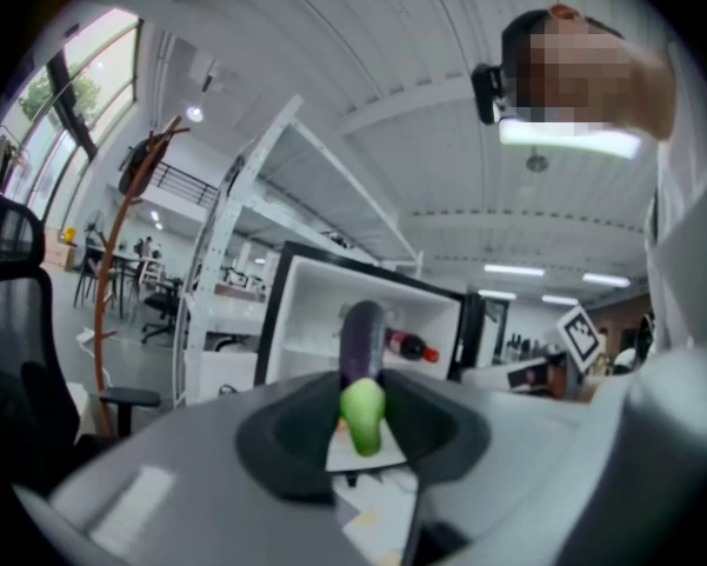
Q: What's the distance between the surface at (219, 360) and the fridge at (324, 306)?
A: about 37 in
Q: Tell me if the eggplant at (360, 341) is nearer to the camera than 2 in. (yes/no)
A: no
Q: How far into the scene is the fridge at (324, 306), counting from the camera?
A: about 19 in
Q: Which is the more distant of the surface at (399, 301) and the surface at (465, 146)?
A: the surface at (465, 146)
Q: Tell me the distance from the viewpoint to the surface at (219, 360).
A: about 35 in
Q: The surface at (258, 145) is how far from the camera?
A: about 20 in
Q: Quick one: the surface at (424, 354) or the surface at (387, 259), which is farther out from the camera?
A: the surface at (387, 259)
